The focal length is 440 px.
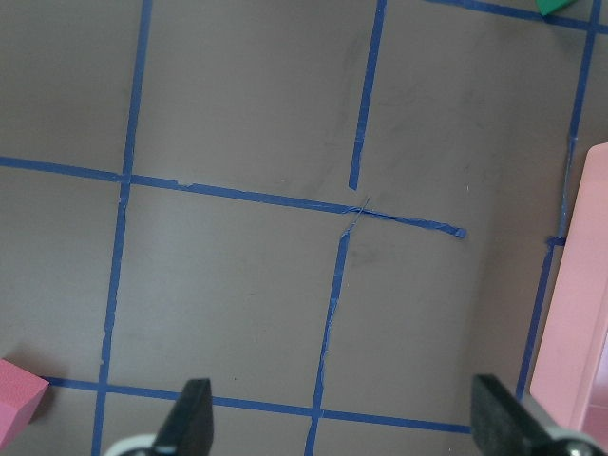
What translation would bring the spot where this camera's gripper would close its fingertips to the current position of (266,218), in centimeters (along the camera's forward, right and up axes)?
(32.3, -5.5, 7.0)

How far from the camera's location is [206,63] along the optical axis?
1.525 feet

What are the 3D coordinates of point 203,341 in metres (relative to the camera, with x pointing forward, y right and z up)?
(0.493, -0.113, -0.125)

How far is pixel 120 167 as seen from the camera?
18.52 inches

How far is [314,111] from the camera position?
0.475 meters

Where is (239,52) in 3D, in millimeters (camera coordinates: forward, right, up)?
(466, -69, 187)

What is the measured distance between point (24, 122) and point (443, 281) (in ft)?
1.591

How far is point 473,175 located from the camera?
490 mm

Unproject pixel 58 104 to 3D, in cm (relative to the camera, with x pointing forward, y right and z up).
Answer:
(46.1, -25.9, 13.2)

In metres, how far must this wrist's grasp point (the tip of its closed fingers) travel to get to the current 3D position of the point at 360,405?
0.381

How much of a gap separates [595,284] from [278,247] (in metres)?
0.324

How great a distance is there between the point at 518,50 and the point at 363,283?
306 mm

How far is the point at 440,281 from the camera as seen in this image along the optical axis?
500 mm

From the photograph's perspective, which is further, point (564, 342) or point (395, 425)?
point (395, 425)

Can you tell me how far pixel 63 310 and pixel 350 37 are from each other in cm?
42.9

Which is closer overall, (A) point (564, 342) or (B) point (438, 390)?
(A) point (564, 342)

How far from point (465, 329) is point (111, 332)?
39.8 cm

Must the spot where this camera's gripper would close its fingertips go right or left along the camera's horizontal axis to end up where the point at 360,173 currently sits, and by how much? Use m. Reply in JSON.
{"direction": "right", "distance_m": 0.048}

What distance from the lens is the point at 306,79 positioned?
472mm

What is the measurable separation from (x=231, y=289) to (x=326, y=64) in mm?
265

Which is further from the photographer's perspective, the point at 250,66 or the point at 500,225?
the point at 500,225

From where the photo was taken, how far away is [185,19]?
460 millimetres

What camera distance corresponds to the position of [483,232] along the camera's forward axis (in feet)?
1.631

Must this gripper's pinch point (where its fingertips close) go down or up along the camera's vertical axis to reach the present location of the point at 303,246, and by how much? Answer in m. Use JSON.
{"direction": "up", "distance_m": 0.039}

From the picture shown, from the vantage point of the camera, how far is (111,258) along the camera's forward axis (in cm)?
47.9
